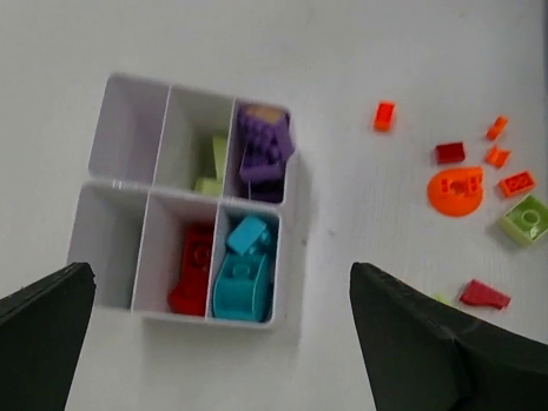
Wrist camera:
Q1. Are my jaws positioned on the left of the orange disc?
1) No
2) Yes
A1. 2) Yes

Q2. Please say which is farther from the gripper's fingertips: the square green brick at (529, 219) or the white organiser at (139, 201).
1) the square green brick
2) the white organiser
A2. 1) the square green brick

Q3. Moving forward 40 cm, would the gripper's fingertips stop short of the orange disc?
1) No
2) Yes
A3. 1) No

